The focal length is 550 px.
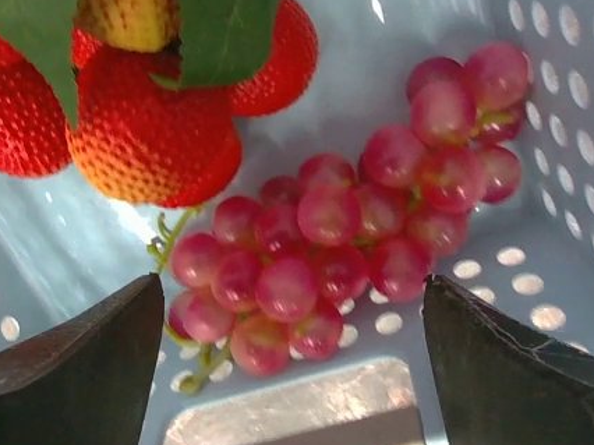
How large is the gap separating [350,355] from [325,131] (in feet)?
0.239

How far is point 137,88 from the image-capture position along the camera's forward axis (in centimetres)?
12.2

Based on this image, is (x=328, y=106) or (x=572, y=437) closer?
(x=572, y=437)

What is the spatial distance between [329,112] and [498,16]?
0.058 metres

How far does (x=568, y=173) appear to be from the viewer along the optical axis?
0.147 m

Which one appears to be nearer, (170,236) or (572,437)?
(572,437)

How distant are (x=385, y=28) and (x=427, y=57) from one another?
0.052 feet

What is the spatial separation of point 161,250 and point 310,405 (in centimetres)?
9.5

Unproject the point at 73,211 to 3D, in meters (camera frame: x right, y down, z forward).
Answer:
(-0.081, -0.004, 0.197)

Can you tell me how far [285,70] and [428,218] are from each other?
5.9 centimetres

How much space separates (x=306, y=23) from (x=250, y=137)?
45mm

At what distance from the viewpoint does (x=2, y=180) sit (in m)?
0.194

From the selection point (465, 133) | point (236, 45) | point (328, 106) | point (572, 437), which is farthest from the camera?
point (328, 106)

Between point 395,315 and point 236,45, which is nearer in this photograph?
point 236,45

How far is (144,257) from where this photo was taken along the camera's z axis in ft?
0.673

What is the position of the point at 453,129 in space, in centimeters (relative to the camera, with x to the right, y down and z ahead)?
(4.4, -2.6, 15.4)

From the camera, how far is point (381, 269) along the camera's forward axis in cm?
15.9

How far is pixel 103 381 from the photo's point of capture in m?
0.103

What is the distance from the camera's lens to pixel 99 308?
117 mm

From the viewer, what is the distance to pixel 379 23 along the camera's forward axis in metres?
0.167

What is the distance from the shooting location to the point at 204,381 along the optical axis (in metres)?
0.176

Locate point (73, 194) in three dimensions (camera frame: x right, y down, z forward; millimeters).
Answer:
(-80, -10, 195)

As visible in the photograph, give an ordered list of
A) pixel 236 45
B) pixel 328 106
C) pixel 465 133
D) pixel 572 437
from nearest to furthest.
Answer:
pixel 572 437 → pixel 236 45 → pixel 465 133 → pixel 328 106
